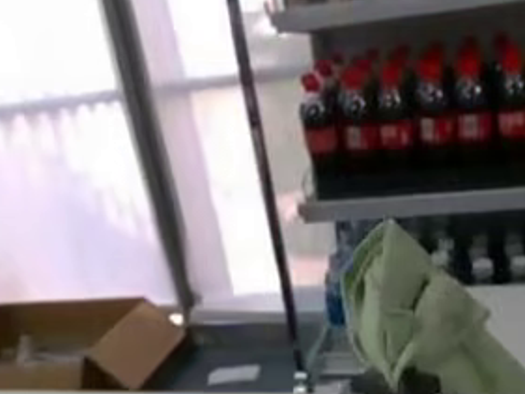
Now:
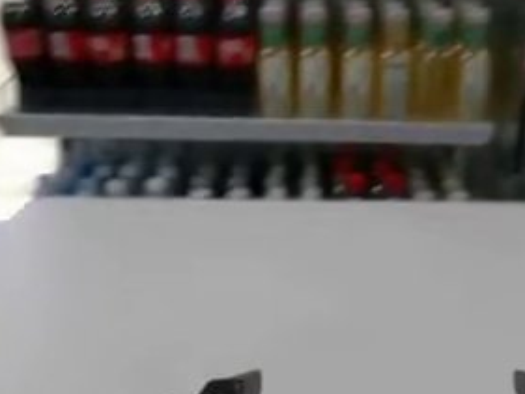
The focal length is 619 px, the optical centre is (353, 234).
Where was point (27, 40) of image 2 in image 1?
[325, 135]
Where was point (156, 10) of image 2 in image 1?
[439, 93]
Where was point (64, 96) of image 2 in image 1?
[356, 182]
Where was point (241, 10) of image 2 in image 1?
[520, 82]
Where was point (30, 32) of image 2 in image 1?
[329, 128]
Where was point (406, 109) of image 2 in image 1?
out of view
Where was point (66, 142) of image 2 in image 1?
[342, 224]
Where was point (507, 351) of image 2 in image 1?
out of view
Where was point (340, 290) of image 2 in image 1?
out of view
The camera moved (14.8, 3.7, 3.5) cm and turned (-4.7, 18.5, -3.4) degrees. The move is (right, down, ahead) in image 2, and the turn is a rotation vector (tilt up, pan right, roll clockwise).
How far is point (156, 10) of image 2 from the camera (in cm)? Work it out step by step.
Same point in image 1: (439, 93)
Lens distortion: small
Corrected for the turn = (439, 93) rotated by (4.7, -18.5, 3.4) degrees = (247, 37)
Shift in x = 247 - 156 = 91 px
Pixels from centre = 247 - 353 = -106 px
Depth = (focal length × move right - pixels from centre × move ahead) / shift = (619 × 14.8 - (-106) × 3.5) / 91 = (9161.2 - (-371)) / 91 = 9532.2 / 91 = 104.7 cm
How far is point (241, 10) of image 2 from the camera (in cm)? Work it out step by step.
Same point in image 1: (520, 82)
Lens distortion: small
Corrected for the turn = (520, 82) rotated by (4.7, -18.5, 3.4) degrees = (328, 37)
Shift in x = 328 - 241 = 87 px
Pixels from centre = 328 - 353 = -25 px
Depth = (focal length × move right - pixels from centre × move ahead) / shift = (619 × 14.8 - (-25) × 3.5) / 87 = (9161.2 - (-87.5)) / 87 = 9248.7 / 87 = 106.3 cm
